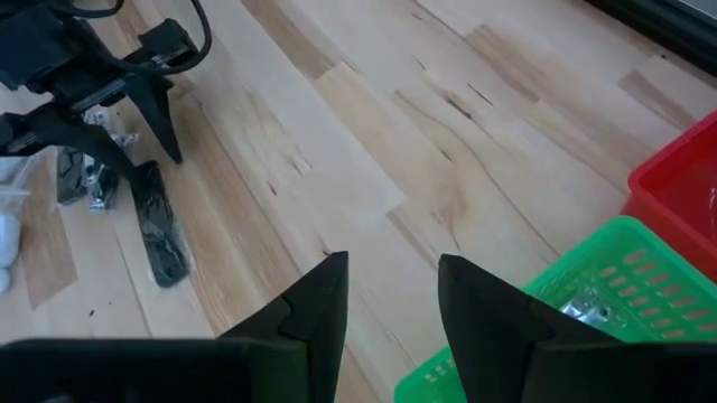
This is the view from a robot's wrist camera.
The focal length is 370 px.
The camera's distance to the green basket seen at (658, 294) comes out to 19.1 cm.
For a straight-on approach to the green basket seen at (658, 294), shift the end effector 14.8 cm to the right and 5.7 cm down.
